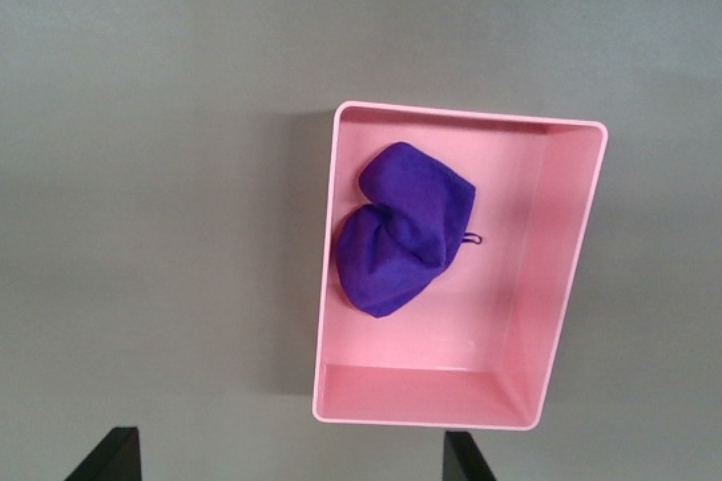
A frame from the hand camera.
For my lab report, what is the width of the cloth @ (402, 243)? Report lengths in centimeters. 16.3 centimeters
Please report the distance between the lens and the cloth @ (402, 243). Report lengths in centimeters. 53.5 centimeters
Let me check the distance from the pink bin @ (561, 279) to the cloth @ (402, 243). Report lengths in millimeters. 160 millimeters
